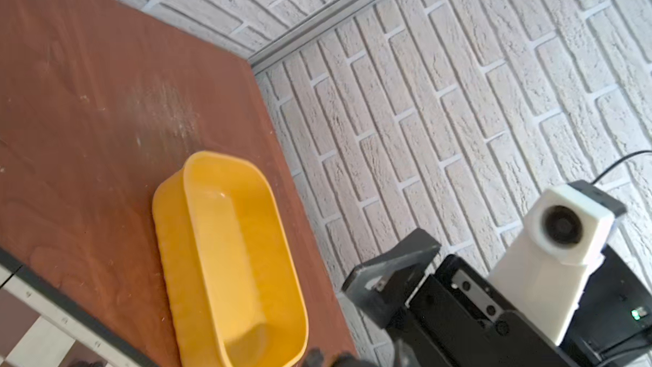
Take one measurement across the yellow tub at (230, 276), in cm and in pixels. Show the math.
Real size ≈ 16.4 cm
Edge pixels: (165, 283), (291, 257)
Size in the image = √((291 − 165)² + (283 − 257)²) = 129 px
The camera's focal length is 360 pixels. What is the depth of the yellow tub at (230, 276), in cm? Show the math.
Distance = focal length × real size / size in the image = 360 × 16.4 / 129 = 45.8 cm
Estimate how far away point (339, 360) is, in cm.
8.6
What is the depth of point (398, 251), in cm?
21.7
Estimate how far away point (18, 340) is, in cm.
24.9
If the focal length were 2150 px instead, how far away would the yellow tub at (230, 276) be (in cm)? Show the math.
Distance = focal length × real size / size in the image = 2150 × 16.4 / 129 = 273.3 cm
